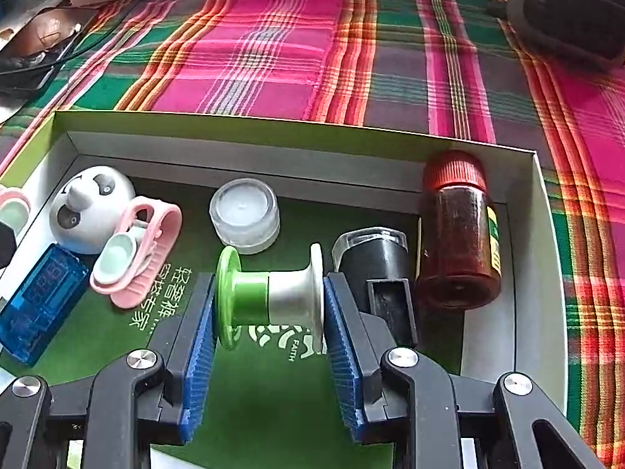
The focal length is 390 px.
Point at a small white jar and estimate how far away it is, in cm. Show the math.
Position in the image: (244, 215)
Endpoints: (234, 179), (258, 252)
Size in pixels = √((258 − 234)² + (252 − 179)²) = 77 px
True size ≈ 3.1 cm
Depth = focal length × true size / size in pixels = 390 × 3.1 / 77 = 15.7 cm
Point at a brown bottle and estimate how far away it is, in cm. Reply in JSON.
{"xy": [459, 244], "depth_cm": 11.7}
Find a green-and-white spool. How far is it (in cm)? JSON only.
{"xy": [273, 298], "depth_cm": 10.8}
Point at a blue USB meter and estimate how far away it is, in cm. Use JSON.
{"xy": [39, 307], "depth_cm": 13.8}
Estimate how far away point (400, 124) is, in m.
0.202
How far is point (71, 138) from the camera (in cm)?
20.7
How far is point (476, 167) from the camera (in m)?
0.136
